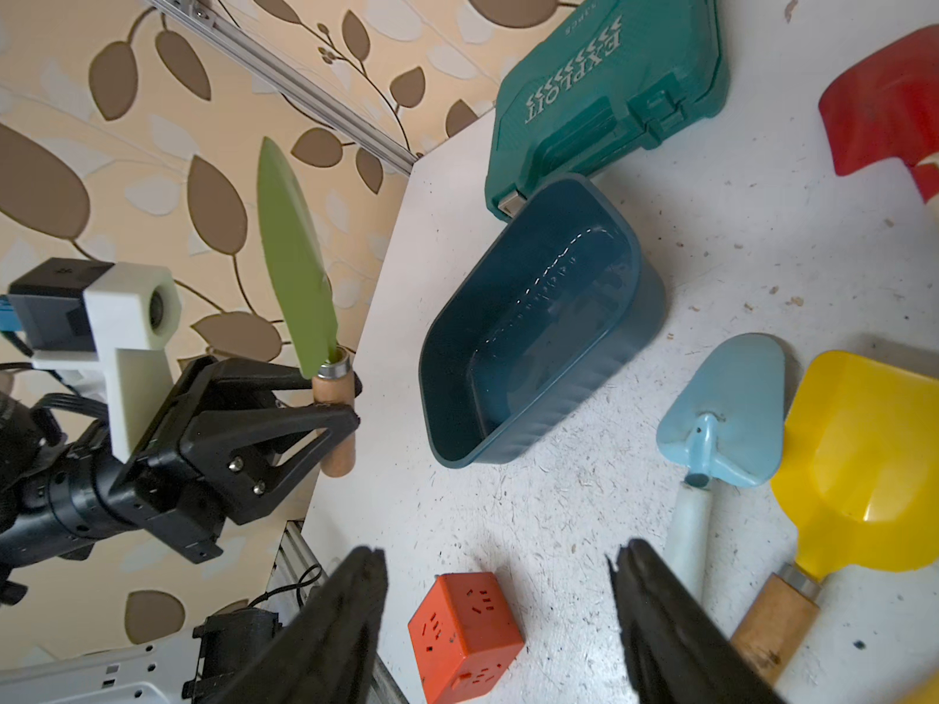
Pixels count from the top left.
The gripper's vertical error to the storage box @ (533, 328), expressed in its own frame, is 3 inches down.
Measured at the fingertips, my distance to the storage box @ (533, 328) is 12 inches.
